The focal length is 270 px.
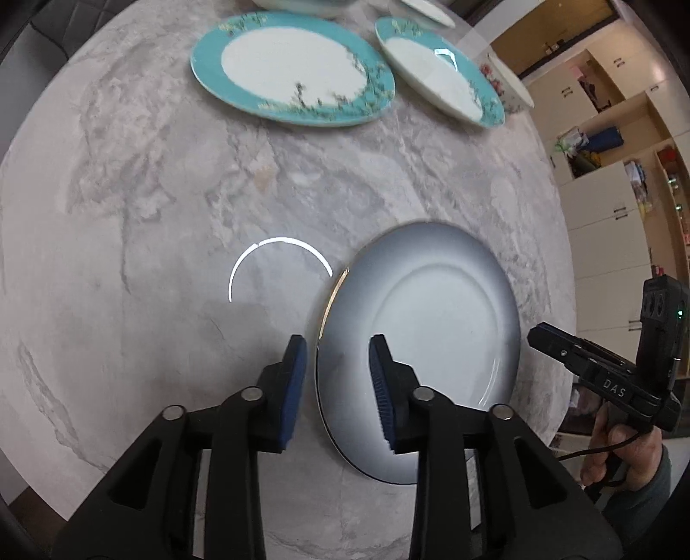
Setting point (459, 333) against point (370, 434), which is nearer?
point (370, 434)

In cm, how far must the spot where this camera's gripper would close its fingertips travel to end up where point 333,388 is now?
2.9

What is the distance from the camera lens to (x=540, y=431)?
242 mm

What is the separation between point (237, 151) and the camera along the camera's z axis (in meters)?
0.158

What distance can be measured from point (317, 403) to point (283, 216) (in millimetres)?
118

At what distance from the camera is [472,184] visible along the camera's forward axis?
0.793ft

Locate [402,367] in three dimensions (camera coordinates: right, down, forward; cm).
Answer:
(2.5, 3.5, 9.5)

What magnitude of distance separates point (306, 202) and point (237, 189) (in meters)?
0.046

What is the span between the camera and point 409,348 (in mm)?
171

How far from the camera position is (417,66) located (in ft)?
0.853

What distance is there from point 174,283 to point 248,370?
0.065 meters

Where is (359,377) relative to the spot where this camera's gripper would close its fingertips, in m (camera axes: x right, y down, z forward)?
(0.014, 0.024, 0.018)

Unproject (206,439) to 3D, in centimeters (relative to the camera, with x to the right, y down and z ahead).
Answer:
(-4.0, 5.0, 6.3)

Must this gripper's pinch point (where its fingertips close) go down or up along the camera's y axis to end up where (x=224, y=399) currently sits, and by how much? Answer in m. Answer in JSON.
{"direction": "down", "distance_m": 0.036}

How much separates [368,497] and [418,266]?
0.177 meters

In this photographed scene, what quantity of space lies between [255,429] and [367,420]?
100 mm

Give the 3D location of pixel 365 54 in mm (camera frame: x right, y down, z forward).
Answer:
(30, -239, 211)

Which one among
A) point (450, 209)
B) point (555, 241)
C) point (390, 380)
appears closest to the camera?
point (390, 380)

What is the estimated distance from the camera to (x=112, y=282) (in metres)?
0.117

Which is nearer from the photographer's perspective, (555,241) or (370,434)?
(370,434)

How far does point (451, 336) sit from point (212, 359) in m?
0.161

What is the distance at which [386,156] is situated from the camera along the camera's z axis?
0.203m

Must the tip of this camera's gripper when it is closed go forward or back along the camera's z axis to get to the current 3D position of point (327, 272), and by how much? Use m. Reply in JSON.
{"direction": "forward", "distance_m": 0.037}

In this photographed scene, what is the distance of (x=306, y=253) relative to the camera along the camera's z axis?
0.165 m

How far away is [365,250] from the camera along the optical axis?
0.160 meters

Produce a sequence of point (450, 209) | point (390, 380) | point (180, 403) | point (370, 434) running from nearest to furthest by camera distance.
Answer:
point (390, 380), point (180, 403), point (370, 434), point (450, 209)

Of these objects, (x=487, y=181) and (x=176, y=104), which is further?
(x=487, y=181)
